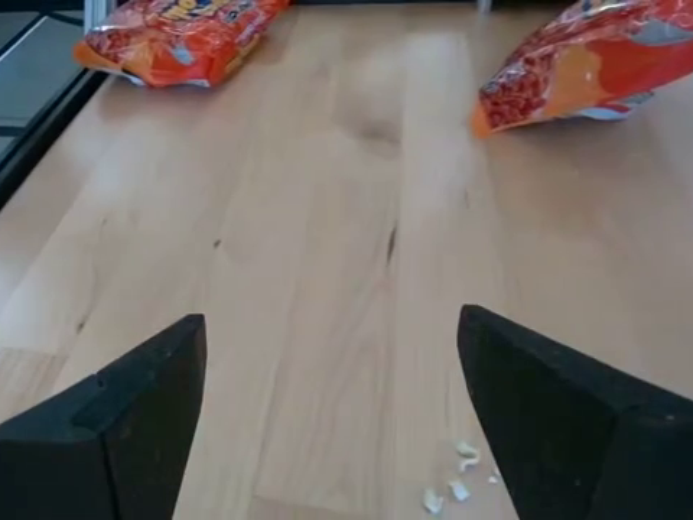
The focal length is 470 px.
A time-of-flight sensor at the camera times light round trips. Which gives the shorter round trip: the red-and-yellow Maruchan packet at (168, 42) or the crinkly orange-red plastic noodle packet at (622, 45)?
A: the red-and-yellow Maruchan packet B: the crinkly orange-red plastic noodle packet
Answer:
B
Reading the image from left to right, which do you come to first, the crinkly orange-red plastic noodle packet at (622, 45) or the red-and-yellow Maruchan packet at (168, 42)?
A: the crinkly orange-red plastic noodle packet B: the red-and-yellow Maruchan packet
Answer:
B
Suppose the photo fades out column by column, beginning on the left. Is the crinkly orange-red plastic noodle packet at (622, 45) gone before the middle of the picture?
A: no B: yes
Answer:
A
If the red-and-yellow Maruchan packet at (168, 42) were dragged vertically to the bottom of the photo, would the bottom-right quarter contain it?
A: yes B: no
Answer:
B
